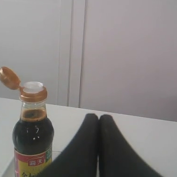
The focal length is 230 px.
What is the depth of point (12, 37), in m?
1.270
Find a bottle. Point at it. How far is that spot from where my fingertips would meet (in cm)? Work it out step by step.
Where the fingertips would meet: pixel (97, 131), depth ≈ 12.0 cm
Bottle: pixel (33, 141), depth ≈ 36.2 cm
Ahead = object depth - fingertip depth = 36.2 - 12.0 = 24.2 cm
Right of the fingertips ≈ -10.2 cm
Down from the fingertips ≈ 7.9 cm
Straight-line distance = √(ahead² + right² + down²) = √(24.2² + (-10.2)² + 7.9²) = 27.4 cm
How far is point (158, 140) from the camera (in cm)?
66.5
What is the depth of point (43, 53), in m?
1.271
